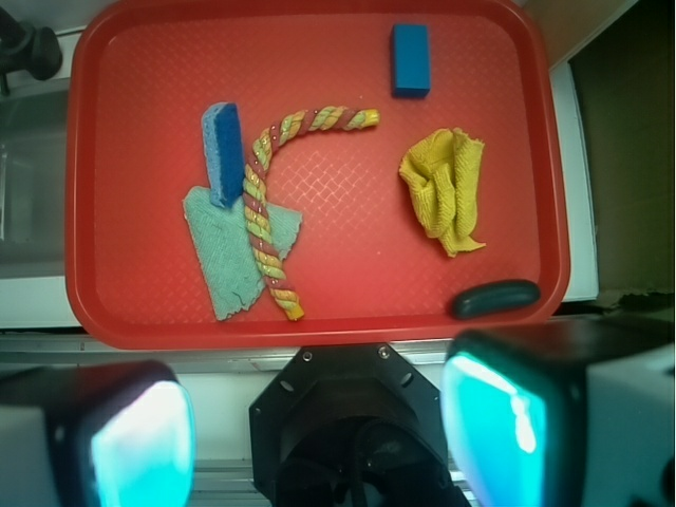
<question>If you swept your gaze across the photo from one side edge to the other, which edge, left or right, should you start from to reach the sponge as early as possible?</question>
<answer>Left.</answer>
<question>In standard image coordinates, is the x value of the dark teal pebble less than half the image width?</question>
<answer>No.</answer>
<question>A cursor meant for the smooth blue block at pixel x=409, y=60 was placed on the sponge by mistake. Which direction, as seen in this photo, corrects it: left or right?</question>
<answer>Right.</answer>
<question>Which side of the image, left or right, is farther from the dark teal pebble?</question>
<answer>Left.</answer>
